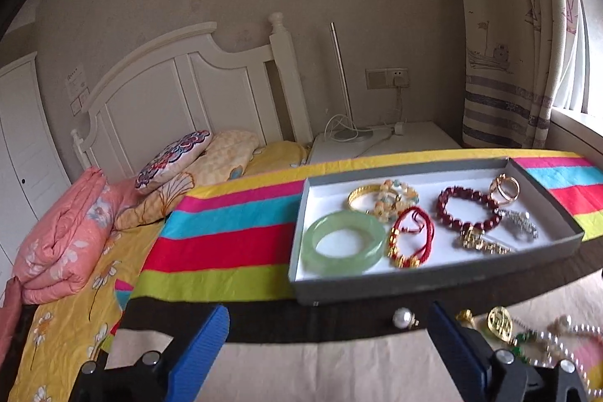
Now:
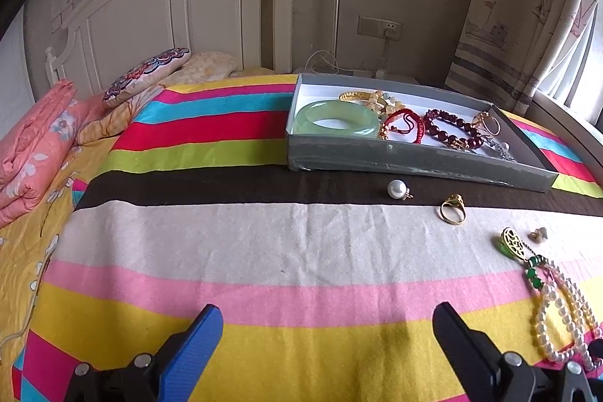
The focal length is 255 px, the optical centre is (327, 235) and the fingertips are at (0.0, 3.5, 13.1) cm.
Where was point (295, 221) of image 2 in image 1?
[305, 364]
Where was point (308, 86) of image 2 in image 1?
[316, 188]
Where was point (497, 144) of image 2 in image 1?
[516, 215]
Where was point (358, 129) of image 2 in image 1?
[366, 248]
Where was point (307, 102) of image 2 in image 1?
[313, 219]
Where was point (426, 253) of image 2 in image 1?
[428, 383]
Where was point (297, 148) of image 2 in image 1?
[303, 291]
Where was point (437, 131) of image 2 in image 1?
[451, 220]
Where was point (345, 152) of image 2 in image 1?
[349, 290]
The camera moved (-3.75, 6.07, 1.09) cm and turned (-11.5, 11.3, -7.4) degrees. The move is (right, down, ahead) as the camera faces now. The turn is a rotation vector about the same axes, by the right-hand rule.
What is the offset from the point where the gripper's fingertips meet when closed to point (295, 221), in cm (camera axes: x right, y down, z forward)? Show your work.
In image 1: (305, 364)
Lens distortion: too large to triangulate
Depth by eye ≈ 16.0 cm
Right of the camera = (x - centre x) × depth / focal length = (295 - 327) × 16.0 / 255 = -2.0 cm
Down from the camera = (y - centre y) × depth / focal length = (221 - 235) × 16.0 / 255 = -0.9 cm
Offset = (right, down, depth) - fingertips = (-2.0, -0.9, 16.0) - (0.0, 3.5, 13.1) = (-2.0, -4.4, 2.9) cm
Between the fingers? no
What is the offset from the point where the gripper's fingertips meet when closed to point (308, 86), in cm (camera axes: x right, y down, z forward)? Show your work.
In image 1: (316, 188)
Lens distortion: too large to triangulate
Depth by eye ≈ 27.8 cm
Right of the camera ≈ -2.4 cm
Down from the camera ≈ -18.5 cm
Offset = (right, down, depth) - fingertips = (-2.4, -18.5, 27.8) - (0.0, 3.5, 13.1) = (-2.4, -22.0, 14.7) cm
Between the fingers? no
